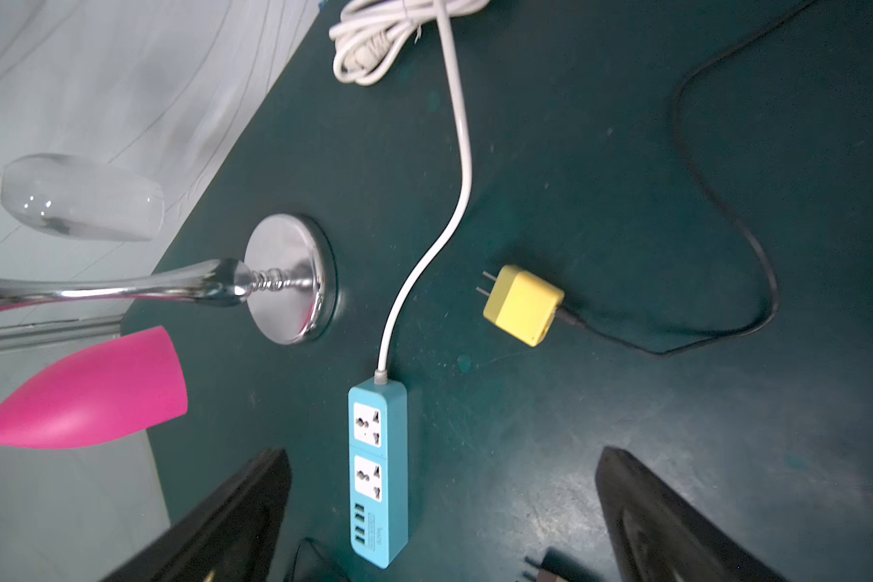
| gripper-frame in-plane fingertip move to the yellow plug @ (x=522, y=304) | Right by 0.062 m, down by 0.029 m. |
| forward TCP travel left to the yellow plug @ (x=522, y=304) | 0.142 m. |
